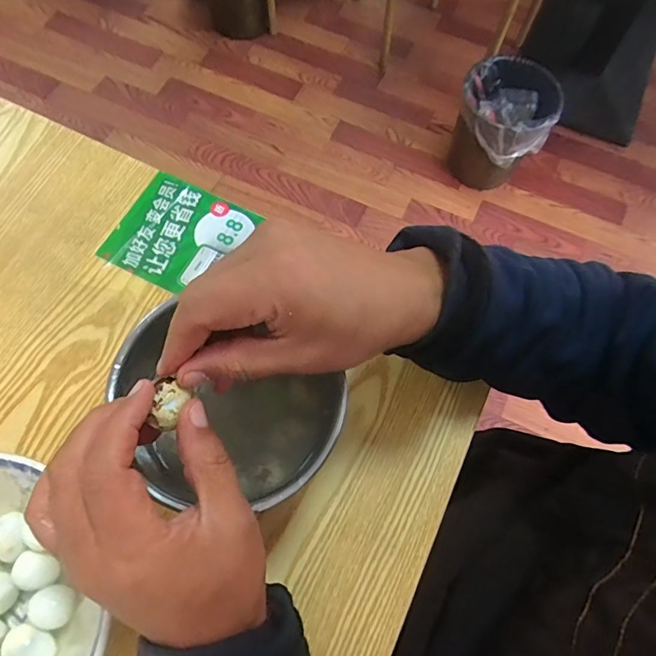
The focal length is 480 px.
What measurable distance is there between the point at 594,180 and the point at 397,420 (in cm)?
138.1

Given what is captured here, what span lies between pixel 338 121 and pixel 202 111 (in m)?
0.398

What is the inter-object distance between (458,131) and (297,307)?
1.114 m

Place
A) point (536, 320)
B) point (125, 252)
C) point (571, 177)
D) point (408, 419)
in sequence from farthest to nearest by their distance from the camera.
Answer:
point (571, 177) > point (125, 252) > point (408, 419) > point (536, 320)

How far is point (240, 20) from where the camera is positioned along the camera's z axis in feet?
4.606

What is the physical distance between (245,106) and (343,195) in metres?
0.399

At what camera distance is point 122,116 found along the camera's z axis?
1361mm

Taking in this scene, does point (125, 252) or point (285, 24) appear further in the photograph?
point (285, 24)

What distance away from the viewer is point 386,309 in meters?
0.242

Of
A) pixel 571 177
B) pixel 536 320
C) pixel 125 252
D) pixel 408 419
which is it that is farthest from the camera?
pixel 571 177

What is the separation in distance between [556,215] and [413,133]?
19.11 inches

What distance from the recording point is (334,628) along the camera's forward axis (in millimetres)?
317

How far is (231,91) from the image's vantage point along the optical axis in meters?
1.396

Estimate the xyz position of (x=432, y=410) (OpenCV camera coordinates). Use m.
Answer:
(0.082, 0.064, 0.373)

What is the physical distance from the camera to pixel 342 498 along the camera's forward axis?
1.134ft

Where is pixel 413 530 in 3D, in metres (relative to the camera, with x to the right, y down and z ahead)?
(0.061, 0.144, 0.340)

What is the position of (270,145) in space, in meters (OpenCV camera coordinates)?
(-0.166, -0.525, 1.371)

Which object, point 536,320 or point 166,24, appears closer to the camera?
point 536,320

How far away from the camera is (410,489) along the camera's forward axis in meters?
0.350

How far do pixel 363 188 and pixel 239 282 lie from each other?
120.5 cm

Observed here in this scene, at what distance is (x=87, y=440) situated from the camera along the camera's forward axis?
0.219m

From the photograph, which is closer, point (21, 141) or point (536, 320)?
point (536, 320)

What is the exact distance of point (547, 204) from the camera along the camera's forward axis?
1.390 metres
